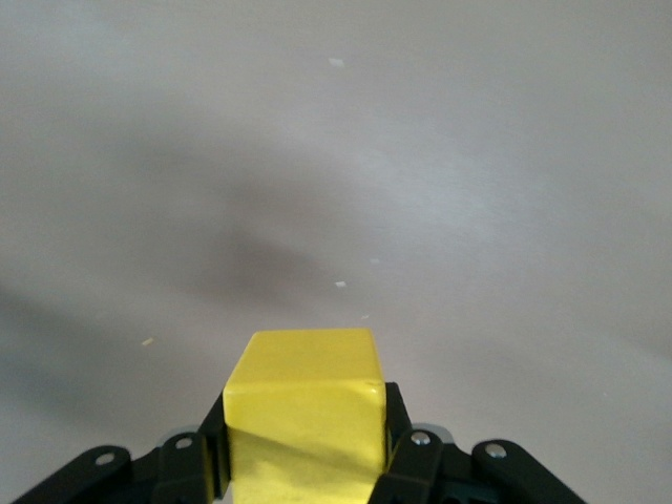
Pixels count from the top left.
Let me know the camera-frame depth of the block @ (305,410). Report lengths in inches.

Its depth is about 5.1 inches.

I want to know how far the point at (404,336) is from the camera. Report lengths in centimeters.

34.0 centimeters, roughly.

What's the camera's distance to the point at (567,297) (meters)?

Estimated at 0.332 meters.

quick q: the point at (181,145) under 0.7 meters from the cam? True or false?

true

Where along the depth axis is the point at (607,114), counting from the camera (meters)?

About 0.304 meters from the camera.

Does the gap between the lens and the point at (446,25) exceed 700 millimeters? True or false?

false

